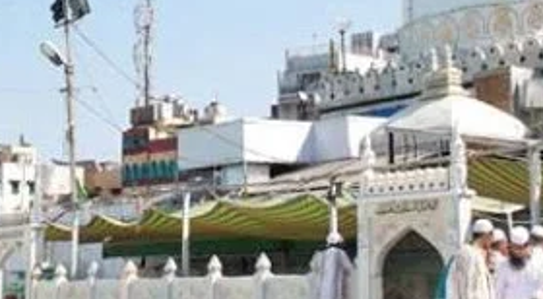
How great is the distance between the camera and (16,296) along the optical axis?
18.9 m

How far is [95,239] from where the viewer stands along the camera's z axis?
22.7 metres

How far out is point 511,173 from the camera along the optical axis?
14448mm

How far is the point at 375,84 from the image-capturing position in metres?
28.5

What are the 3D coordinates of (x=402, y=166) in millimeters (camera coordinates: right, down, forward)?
(1653, 208, 15230)

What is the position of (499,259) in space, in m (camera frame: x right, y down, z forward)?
(1.67, 0.80, 8.83)

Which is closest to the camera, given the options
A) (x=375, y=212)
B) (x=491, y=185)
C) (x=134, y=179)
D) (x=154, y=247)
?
(x=375, y=212)

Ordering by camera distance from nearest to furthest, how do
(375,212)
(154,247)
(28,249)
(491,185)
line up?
(375,212), (491,185), (28,249), (154,247)

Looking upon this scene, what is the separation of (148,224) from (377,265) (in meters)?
7.68

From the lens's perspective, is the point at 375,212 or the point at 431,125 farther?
the point at 431,125

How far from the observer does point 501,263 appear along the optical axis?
28.6 feet

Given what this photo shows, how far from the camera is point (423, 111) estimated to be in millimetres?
21069

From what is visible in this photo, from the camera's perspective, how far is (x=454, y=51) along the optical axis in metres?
26.9

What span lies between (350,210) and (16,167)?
4481cm

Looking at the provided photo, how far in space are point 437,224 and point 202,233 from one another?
883 cm

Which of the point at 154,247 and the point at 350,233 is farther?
the point at 154,247

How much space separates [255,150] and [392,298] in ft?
49.5

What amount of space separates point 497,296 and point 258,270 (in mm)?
5486

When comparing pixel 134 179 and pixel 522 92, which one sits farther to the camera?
pixel 134 179

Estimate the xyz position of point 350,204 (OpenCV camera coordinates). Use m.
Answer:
(1.04, 0.73, 15.98)

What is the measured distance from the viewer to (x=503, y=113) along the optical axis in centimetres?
2185

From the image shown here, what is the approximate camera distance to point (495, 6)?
89.5ft

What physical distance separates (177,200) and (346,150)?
4691 mm
